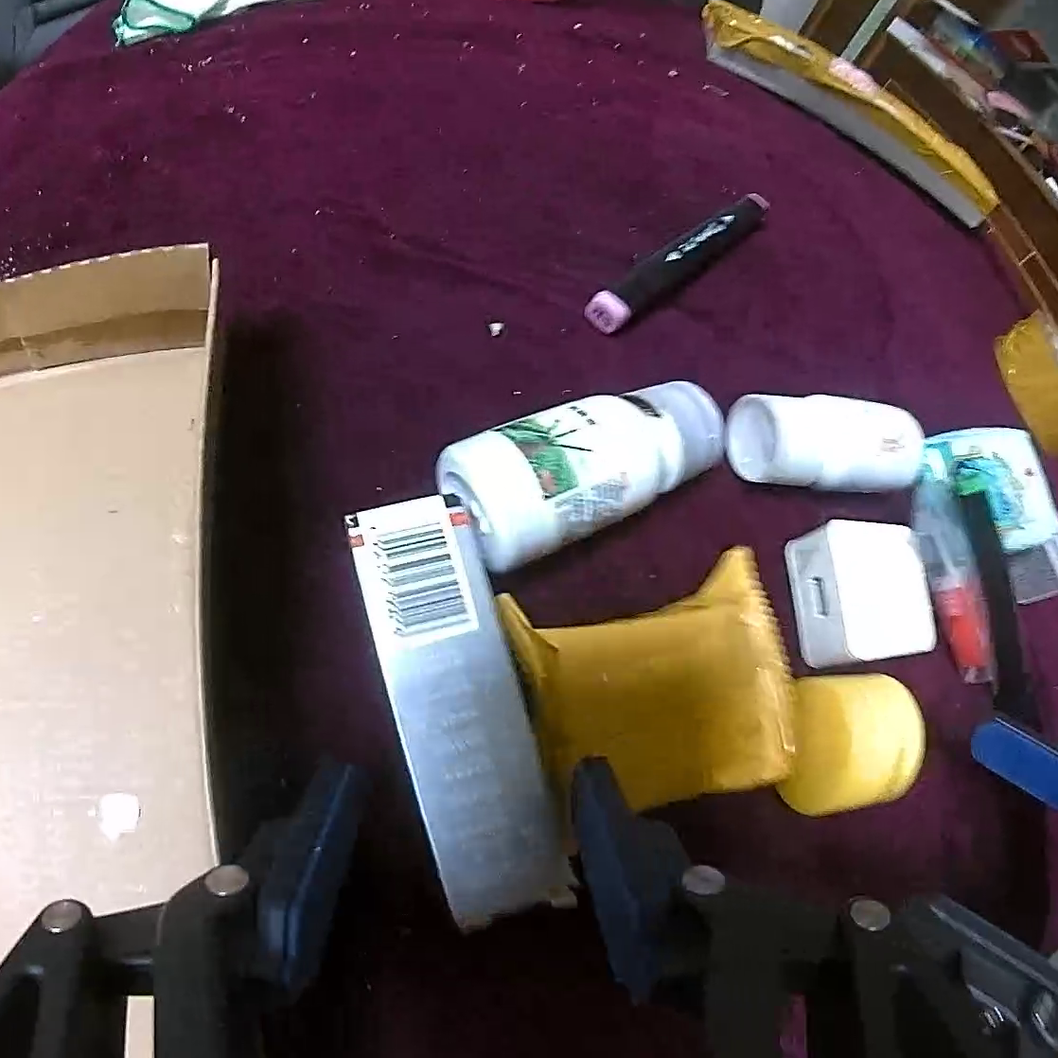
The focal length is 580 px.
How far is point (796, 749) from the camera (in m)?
0.144
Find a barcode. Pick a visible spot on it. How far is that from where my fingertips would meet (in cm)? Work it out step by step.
Where the fingertips would meet: pixel (466, 768), depth ≈ 13.1 cm
Barcode: pixel (423, 579), depth ≈ 12.8 cm
Forward = object depth − fingertip depth = 12.8 − 13.1 = -0.3 cm
Right of the fingertips ≈ -1.0 cm
Down from the fingertips ≈ -4.3 cm
Total distance = √(forward² + right² + down²) = √((-0.3)² + (-1.0)² + (-4.3)²) = 4.4 cm
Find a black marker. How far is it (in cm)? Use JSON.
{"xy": [680, 260], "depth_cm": 18.9}
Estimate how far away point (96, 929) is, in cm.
6.5
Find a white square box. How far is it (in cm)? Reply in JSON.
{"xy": [860, 591], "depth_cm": 16.0}
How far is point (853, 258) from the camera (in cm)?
24.1
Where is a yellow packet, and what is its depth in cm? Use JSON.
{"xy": [661, 696], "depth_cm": 13.4}
